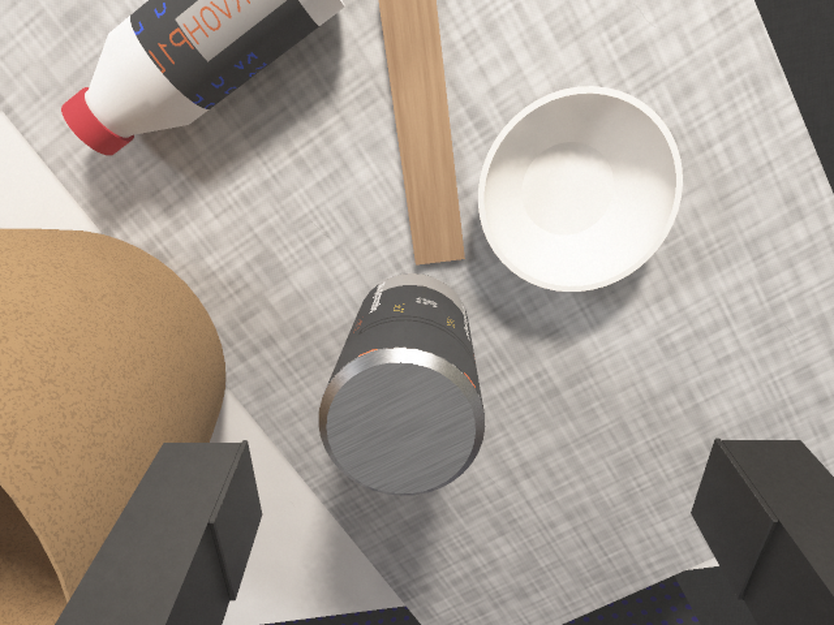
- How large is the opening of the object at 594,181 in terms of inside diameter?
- 0.094 m
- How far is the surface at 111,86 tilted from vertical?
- 66 deg
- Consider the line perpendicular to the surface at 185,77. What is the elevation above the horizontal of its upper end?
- 55 deg
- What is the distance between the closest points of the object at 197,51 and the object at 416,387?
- 0.122 m
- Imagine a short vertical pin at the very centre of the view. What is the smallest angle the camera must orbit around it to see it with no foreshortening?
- 71 deg
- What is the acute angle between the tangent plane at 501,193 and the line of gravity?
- 50 deg
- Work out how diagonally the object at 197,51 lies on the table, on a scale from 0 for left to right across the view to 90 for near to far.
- 33 deg
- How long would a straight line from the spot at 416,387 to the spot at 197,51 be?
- 0.175 m
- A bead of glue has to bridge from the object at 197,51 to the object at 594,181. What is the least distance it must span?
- 0.093 m
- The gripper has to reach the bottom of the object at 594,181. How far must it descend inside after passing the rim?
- 0.025 m
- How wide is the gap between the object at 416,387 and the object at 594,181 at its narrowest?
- 0.033 m
